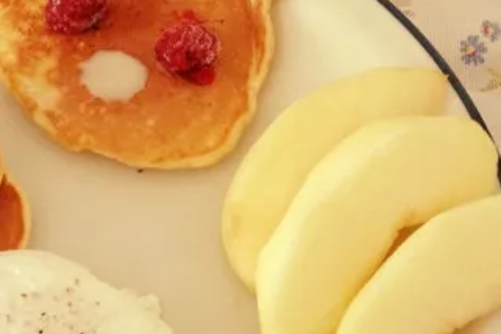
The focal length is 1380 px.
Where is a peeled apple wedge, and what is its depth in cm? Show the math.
Location: (362, 219)
Edge pixels: (259, 322), (462, 119)
Size in the image = sqrt((462 - 259)**2 + (322 - 119)**2) = 287 px
Real size ~ 6.8 cm
Distance = focal length * real size / size in the image = 1380 * 6.8 / 287 = 32.7 cm
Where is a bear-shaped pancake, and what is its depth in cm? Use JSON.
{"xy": [138, 22], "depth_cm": 38.3}
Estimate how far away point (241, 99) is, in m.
0.369
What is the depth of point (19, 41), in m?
0.380
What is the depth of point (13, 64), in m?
0.378
